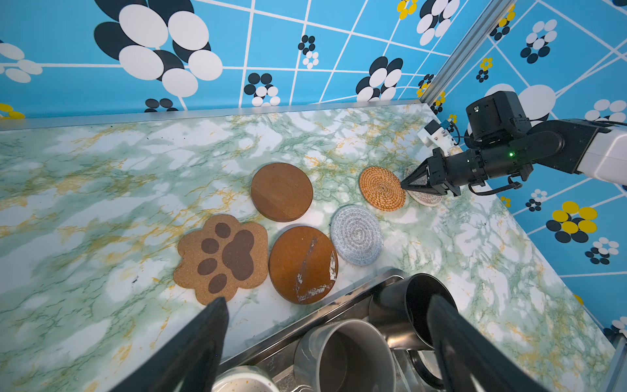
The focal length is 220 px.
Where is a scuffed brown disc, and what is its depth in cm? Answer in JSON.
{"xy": [303, 256], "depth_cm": 34.6}
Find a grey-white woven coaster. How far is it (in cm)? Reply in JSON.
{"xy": [429, 202], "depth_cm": 50.4}
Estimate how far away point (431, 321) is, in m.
0.092
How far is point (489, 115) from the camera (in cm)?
36.5
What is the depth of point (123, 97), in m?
0.383
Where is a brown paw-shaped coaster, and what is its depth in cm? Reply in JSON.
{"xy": [223, 252], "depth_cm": 31.4}
